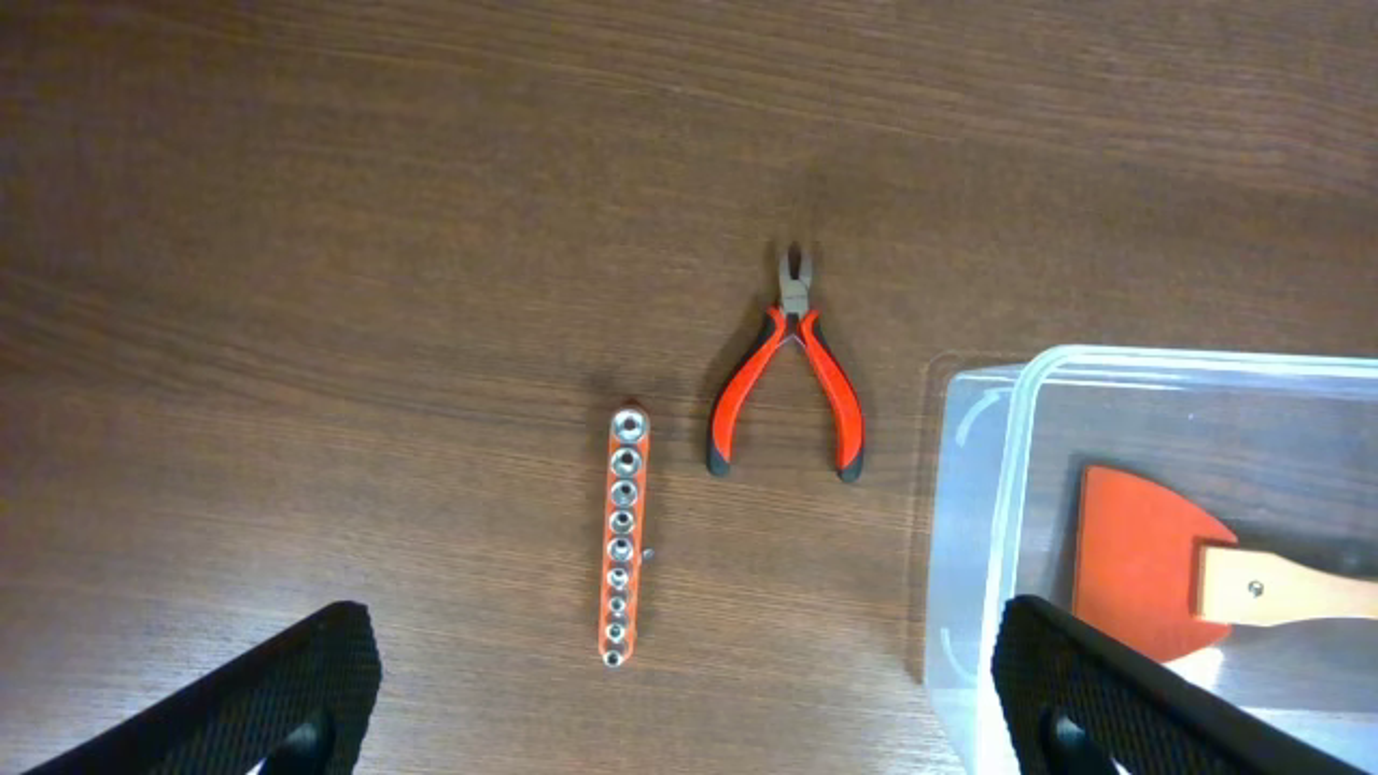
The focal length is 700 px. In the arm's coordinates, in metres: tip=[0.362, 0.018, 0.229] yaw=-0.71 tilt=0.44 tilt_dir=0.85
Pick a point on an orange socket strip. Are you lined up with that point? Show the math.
Orange socket strip: at (629, 431)
Where the gripper would land: (686, 450)
Error right in the picture ≈ -0.026 m
Error up in the picture ≈ 0.010 m
Picture right, in the arm's axes = (cos(yaw), sin(yaw)) = (cos(-0.71), sin(-0.71)) = (0.758, -0.652)
Picture up, in the arm's axes = (-sin(yaw), cos(yaw)) = (0.652, 0.758)
Move = error right × picture right + error up × picture up = -0.026 × (0.758, -0.652) + 0.010 × (0.652, 0.758) = (-0.013, 0.025) m
New position = tip + move = (0.362, 0.018) + (-0.013, 0.025) = (0.349, 0.043) m
Length of the move = √((-0.013)² + 0.025²) = 0.028 m
Lined up (within 0.02 m)? 0.028 ≥ 0.02, so no
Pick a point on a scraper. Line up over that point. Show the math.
Scraper: at (1170, 584)
Where the gripper would land: (686, 450)
Error right in the picture ≈ 0.228 m
Error up in the picture ≈ -0.060 m
Picture right, in the arm's axes = (cos(yaw), sin(yaw)) = (cos(-0.71), sin(-0.71)) = (0.758, -0.652)
Picture up, in the arm's axes = (-sin(yaw), cos(yaw)) = (0.652, 0.758)
Move = error right × picture right + error up × picture up = 0.228 × (0.758, -0.652) + (-0.060) × (0.652, 0.758) = (0.134, -0.194) m
New position = tip + move = (0.362, 0.018) + (0.134, -0.194) = (0.496, -0.176) m
Length of the move = √(0.134² + (-0.194)²) = 0.236 m
Already lined up (within 0.02 m)? 0.236 ≥ 0.02, so no
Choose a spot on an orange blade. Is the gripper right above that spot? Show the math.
Orange blade: at (1146, 530)
Where the gripper would land: (686, 450)
Error right in the picture ≈ 0.219 m
Error up in the picture ≈ -0.035 m
Picture right, in the arm's axes = (cos(yaw), sin(yaw)) = (cos(-0.71), sin(-0.71)) = (0.758, -0.652)
Picture up, in the arm's axes = (-sin(yaw), cos(yaw)) = (0.652, 0.758)
Move = error right × picture right + error up × picture up = 0.219 × (0.758, -0.652) + (-0.035) × (0.652, 0.758) = (0.143, -0.169) m
New position = tip + move = (0.362, 0.018) + (0.143, -0.169) = (0.505, -0.151) m
Length of the move = √(0.143² + (-0.169)²) = 0.221 m
Lined up (within 0.02 m)? 0.221 ≥ 0.02, so no
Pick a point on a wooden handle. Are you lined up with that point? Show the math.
Wooden handle: at (1260, 590)
Where the gripper would land: (686, 450)
Error right in the picture ≈ 0.269 m
Error up in the picture ≈ -0.061 m
Picture right, in the arm's axes = (cos(yaw), sin(yaw)) = (cos(-0.71), sin(-0.71)) = (0.758, -0.652)
Picture up, in the arm's axes = (-sin(yaw), cos(yaw)) = (0.652, 0.758)
Move = error right × picture right + error up × picture up = 0.269 × (0.758, -0.652) + (-0.061) × (0.652, 0.758) = (0.164, -0.222) m
New position = tip + move = (0.362, 0.018) + (0.164, -0.222) = (0.526, -0.204) m
Length of the move = √(0.164² + (-0.222)²) = 0.276 m
Lined up (within 0.02 m)? 0.276 ≥ 0.02, so no
